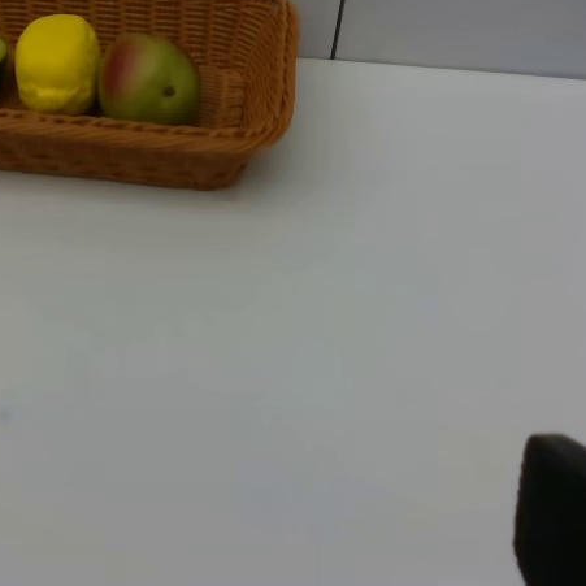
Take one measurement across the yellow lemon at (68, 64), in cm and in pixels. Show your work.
Real size ≈ 5.6 cm
Opposite edges: (16, 64), (98, 64)
Apparent size = 98 − 16 = 82 px
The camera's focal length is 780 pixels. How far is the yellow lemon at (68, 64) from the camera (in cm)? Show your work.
Depth = focal length × real size ÷ apparent size = 780 × 5.6 ÷ 82 = 53.3 cm
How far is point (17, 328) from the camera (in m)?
0.475
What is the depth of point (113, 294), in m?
0.494
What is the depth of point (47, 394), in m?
0.444
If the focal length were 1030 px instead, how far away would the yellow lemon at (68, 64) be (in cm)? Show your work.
Depth = focal length × real size ÷ apparent size = 1030 × 5.6 ÷ 82 = 70.3 cm
